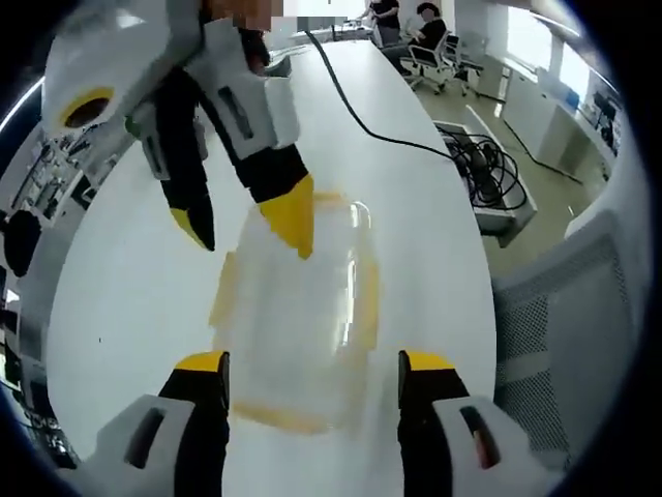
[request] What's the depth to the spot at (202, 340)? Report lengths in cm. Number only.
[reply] 21
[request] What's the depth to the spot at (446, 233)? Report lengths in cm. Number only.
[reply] 23
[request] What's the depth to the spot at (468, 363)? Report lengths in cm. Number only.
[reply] 16
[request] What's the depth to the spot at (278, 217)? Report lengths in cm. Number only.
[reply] 10
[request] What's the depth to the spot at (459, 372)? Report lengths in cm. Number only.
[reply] 16
